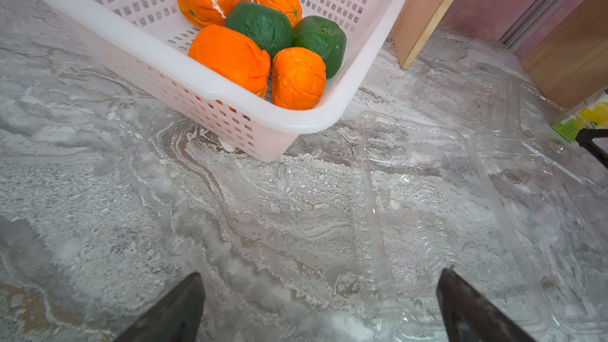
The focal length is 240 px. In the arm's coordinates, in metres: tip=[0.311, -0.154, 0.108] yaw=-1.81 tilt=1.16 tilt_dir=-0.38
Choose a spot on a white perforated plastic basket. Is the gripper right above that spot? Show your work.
White perforated plastic basket: pixel (316, 122)
Where the gripper would land: (278, 310)
Offset right in the image ≈ -0.005 m (measured parallel to the ground, though from here the point appears right of the landing spot)
Offset up in the image ≈ 0.078 m
Image right, in the arm's axes = (cos(yaw), sin(yaw)) = (cos(-1.81), sin(-1.81)) = (-0.237, -0.972)
Image up, in the arm's axes = (-sin(yaw), cos(yaw)) = (0.972, -0.237)
Move = offset right × image right + offset up × image up = -0.005 × (-0.237, -0.972) + 0.078 × (0.972, -0.237) = (0.077, -0.014) m
Target = tip + move = (0.311, -0.154) + (0.077, -0.014) = (0.388, -0.168) m
Length of the move = √(0.077² + (-0.014)²) = 0.078 m
Lined up (within 0.02 m)? 0.078 ≥ 0.02, so no
